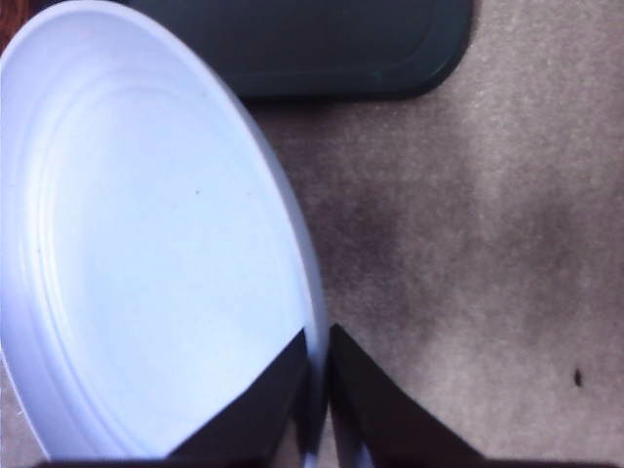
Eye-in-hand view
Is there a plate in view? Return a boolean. true
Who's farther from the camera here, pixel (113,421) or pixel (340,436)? pixel (113,421)
